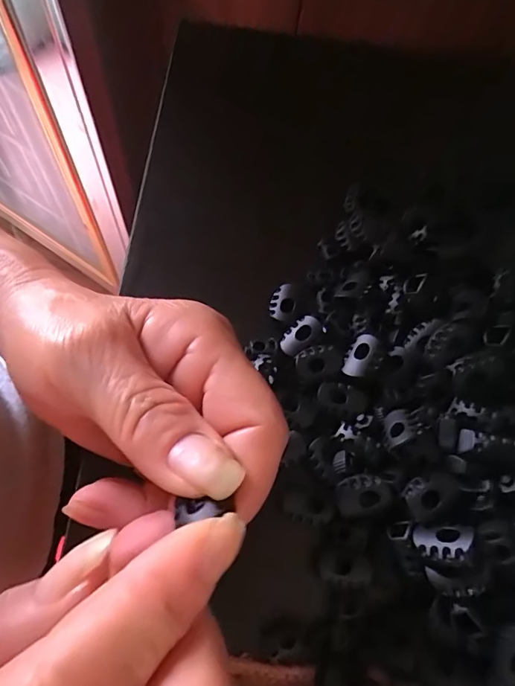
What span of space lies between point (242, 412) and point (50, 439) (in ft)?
0.82

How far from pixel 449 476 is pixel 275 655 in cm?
9.3

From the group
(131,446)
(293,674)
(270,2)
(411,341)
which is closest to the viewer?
(131,446)

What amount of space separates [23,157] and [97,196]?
0.17 metres

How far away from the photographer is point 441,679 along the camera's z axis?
158 mm

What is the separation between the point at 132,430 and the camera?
12.0 centimetres

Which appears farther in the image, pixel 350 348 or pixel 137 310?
pixel 350 348

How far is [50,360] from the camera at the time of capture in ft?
0.42

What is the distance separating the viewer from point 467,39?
29.8cm

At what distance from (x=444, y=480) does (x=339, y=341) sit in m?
0.07

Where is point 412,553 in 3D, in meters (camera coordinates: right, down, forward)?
(0.058, 0.079, 0.165)

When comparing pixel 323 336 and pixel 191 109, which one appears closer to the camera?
pixel 323 336

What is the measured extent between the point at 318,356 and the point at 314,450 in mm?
41

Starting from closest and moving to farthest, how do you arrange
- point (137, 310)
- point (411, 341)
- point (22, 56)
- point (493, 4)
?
point (137, 310)
point (411, 341)
point (493, 4)
point (22, 56)

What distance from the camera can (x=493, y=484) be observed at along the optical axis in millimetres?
169

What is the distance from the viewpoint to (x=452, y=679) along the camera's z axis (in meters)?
0.16

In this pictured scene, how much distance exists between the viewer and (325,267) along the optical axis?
234mm

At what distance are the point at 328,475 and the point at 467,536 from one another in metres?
0.06

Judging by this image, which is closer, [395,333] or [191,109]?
[395,333]

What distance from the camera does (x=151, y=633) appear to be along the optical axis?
0.09 meters

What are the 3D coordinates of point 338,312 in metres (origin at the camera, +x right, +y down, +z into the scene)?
(0.039, -0.014, 0.209)

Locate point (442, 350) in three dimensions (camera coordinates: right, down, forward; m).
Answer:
(0.077, 0.003, 0.184)

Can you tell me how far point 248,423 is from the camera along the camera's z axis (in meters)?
0.13
